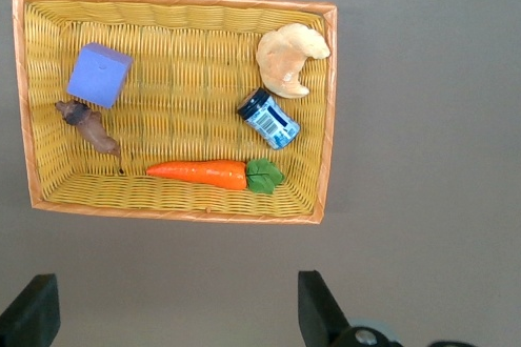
Would someone be mistaken to describe the brown basket seen at (x=191, y=44) as smaller than the purple cube seen at (x=102, y=67)?
Answer:
yes
Which vertical rule-of-thirds line is the purple cube seen at (x=102, y=67) nearer to: left or right?
Answer:
left
